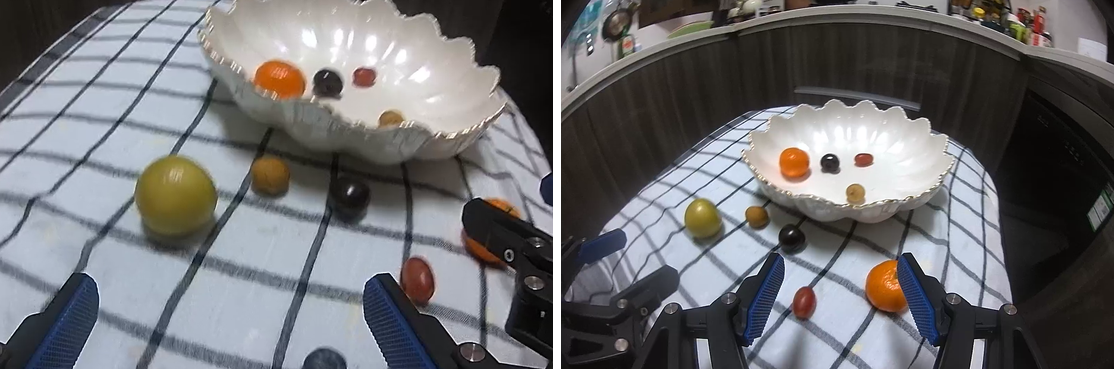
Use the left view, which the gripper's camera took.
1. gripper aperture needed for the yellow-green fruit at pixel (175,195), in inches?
1.8 inches.
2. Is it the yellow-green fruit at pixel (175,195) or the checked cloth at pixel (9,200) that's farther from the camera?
The checked cloth.
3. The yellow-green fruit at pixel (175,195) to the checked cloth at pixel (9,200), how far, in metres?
0.137 metres.
